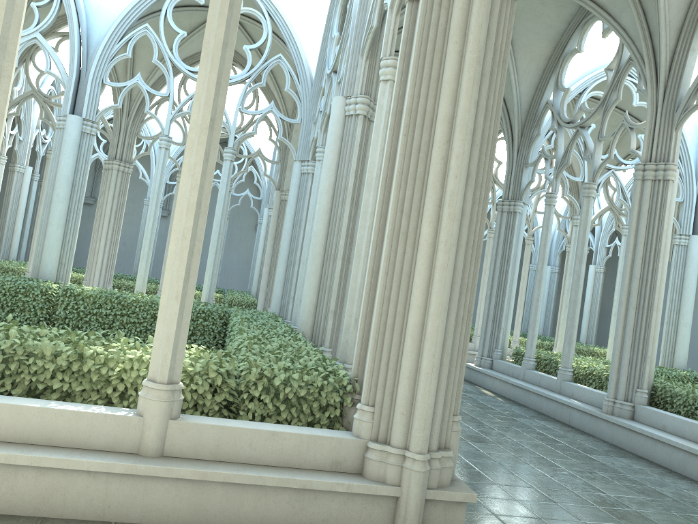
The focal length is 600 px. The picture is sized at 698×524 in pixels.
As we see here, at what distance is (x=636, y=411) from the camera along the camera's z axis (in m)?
8.49

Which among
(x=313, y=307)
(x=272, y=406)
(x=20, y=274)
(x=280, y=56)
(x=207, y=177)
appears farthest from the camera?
(x=20, y=274)

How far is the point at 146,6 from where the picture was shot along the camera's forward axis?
1192cm

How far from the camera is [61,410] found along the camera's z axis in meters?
3.65

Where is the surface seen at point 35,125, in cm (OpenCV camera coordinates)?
(-1052, -457, 2031)

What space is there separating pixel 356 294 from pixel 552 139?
9186mm

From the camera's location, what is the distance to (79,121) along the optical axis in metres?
11.5

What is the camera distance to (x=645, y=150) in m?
8.98

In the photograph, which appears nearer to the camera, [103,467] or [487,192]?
[103,467]

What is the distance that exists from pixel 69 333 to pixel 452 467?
3.03 m

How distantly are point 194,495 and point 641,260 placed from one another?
7.42 metres

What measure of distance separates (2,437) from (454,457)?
9.44 ft

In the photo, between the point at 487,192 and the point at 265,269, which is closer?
the point at 487,192

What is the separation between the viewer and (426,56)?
418cm

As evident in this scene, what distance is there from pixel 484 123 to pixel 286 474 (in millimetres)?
2682

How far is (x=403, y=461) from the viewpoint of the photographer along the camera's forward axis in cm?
391

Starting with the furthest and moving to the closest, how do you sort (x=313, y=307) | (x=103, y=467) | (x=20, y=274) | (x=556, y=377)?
(x=20, y=274) → (x=556, y=377) → (x=313, y=307) → (x=103, y=467)

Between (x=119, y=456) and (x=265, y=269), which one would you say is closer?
(x=119, y=456)

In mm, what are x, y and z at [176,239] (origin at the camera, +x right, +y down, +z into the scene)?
(-1098, -141, 3856)

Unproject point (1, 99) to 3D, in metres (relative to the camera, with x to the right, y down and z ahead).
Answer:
(-2.11, -0.98, 3.67)

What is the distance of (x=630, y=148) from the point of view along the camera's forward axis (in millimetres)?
9744

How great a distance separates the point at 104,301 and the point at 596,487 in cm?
844

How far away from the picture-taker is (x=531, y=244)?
1856cm
